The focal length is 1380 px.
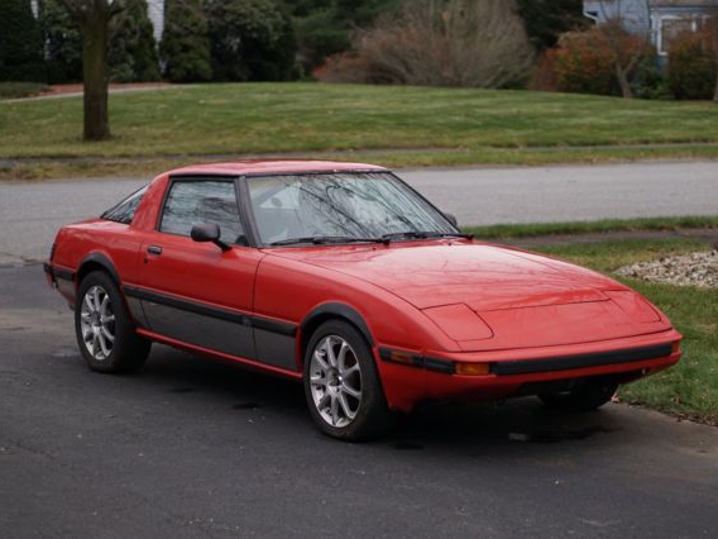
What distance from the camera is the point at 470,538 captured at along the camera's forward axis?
5.29 meters

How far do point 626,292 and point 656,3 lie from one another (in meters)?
50.7

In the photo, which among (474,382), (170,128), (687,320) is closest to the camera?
(474,382)

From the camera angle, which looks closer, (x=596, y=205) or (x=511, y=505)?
(x=511, y=505)

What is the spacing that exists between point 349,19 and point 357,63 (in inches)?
502

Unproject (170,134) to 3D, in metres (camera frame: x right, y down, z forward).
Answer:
(-4.30, -3.07, 31.52)

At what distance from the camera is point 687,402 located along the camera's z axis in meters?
7.58

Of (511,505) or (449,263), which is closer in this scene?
(511,505)

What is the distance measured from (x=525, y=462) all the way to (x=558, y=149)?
23.8 meters

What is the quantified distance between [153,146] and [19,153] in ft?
10.1

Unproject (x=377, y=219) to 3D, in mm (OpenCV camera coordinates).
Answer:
(105, -285, 7898)

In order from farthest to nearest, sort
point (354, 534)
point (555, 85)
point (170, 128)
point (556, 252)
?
point (555, 85) > point (170, 128) > point (556, 252) > point (354, 534)

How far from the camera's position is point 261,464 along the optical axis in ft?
21.0

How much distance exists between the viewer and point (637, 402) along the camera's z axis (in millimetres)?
7777

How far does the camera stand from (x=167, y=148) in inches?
1096

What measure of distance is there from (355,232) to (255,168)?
80 centimetres

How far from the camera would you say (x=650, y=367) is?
681 centimetres

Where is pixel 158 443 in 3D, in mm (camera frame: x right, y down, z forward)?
(-990, 859, 6841)

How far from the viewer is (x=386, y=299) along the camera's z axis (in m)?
6.61

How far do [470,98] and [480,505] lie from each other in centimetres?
3657

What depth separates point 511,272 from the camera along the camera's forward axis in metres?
7.11

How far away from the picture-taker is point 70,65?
4574 centimetres

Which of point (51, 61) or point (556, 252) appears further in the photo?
point (51, 61)
